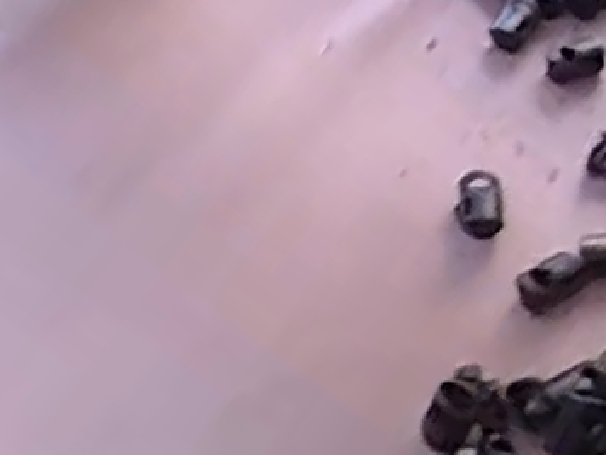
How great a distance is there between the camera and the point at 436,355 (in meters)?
0.338

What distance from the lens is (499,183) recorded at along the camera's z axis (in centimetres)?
36.7

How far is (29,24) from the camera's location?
415 millimetres

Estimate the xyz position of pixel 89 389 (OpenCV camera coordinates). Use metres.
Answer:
(-0.060, 0.045, 0.338)

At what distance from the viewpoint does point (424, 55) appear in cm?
40.6

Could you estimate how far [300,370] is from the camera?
1.114ft

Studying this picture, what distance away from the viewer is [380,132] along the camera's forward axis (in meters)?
0.386

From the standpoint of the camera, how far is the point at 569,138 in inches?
14.93

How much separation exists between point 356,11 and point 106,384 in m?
0.162

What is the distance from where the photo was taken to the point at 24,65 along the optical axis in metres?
0.402

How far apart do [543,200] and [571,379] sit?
0.213 feet

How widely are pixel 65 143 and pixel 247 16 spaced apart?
79 mm

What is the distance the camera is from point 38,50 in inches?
15.95

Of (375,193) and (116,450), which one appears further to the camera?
(375,193)

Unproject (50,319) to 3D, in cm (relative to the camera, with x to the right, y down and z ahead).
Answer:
(-7.3, 2.6, 34.8)

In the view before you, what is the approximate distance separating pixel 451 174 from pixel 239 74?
0.079 metres

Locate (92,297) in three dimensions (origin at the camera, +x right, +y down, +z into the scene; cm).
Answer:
(-6.1, 2.0, 35.0)

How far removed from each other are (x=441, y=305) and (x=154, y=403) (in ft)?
0.287

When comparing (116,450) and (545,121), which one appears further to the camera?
(545,121)

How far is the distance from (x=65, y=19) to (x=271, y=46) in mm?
72
